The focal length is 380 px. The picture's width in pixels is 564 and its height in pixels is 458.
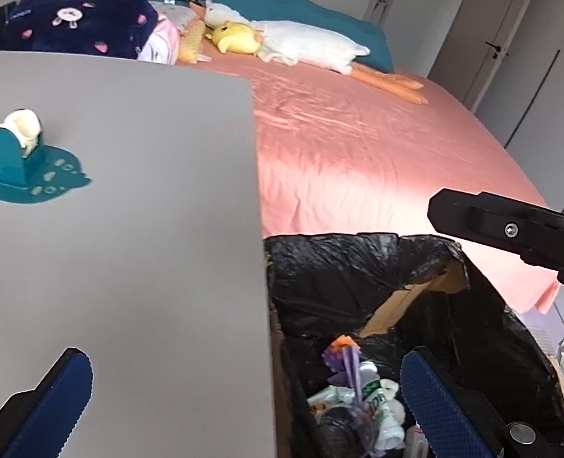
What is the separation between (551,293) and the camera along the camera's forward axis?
1.351 m

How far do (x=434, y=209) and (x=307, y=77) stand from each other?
4.827ft

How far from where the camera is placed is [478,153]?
4.911 feet

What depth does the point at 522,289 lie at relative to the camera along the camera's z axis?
1.335 m

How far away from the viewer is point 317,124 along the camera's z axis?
117.1cm

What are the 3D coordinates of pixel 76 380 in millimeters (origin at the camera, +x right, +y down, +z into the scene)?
(-57, 42, 89)

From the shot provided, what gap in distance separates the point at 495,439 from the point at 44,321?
8.21 inches

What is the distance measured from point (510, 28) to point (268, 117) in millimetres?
2312

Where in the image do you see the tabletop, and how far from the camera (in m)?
[123,232], 0.241 m

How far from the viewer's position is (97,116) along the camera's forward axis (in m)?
0.335

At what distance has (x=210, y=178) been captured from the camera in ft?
1.029

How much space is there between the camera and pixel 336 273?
1.500ft

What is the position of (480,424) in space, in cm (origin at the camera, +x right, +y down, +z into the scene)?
(4.7, 4.3, 7.1)

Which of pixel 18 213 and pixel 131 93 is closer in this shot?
pixel 18 213

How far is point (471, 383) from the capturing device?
1.562ft

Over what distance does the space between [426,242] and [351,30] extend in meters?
1.713

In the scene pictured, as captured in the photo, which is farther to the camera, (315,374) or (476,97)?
(476,97)

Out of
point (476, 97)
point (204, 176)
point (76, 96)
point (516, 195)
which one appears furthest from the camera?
point (476, 97)
